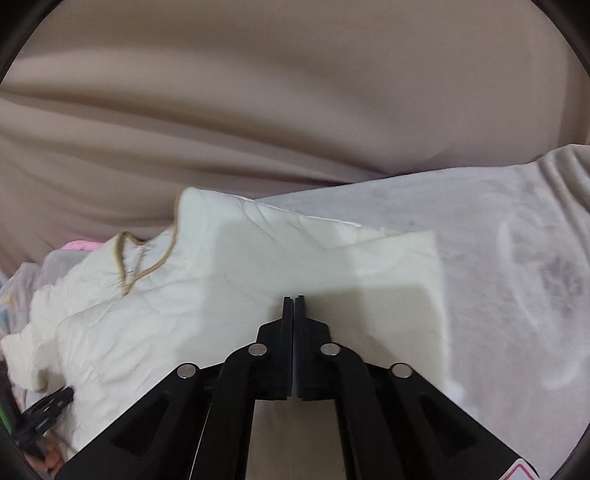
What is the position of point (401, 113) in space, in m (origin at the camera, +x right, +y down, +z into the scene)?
(0.088, -0.109, 0.154)

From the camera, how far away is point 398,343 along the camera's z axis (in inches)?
4.91

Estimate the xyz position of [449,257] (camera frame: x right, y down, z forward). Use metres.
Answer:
(0.120, 0.011, 0.150)

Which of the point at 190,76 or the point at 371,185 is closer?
the point at 190,76

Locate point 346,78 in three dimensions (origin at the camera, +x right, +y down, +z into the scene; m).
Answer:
(0.036, -0.118, 0.129)

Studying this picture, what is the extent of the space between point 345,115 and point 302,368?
0.173 meters

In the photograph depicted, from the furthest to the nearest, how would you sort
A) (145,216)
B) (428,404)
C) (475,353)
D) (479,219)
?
(145,216) → (479,219) → (475,353) → (428,404)

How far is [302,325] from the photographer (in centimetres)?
9.8

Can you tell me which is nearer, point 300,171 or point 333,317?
point 333,317

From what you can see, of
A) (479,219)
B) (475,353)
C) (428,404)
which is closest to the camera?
(428,404)

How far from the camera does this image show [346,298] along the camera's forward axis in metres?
0.149

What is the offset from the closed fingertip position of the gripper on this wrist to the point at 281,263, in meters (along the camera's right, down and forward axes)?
(-0.013, -0.022, 0.044)

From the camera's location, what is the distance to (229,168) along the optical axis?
0.632 ft

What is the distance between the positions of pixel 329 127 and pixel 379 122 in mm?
44

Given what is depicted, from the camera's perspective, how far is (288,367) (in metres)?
0.075

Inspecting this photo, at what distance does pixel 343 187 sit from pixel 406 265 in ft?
0.327

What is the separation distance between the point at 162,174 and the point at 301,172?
13.5 centimetres

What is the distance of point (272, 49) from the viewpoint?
0.107 m

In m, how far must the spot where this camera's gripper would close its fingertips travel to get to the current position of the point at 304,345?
0.044

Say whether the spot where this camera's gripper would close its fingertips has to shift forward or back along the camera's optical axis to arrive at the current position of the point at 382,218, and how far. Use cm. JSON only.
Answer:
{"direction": "forward", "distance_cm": 5.6}

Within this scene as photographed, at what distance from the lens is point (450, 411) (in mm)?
44

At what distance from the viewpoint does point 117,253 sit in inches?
9.37

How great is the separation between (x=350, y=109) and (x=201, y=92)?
0.371ft

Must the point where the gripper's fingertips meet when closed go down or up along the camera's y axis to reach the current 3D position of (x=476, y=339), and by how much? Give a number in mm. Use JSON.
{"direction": "down", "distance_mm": 29}

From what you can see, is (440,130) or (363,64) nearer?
(363,64)

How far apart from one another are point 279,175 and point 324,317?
13.4 cm

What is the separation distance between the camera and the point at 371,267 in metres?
0.158
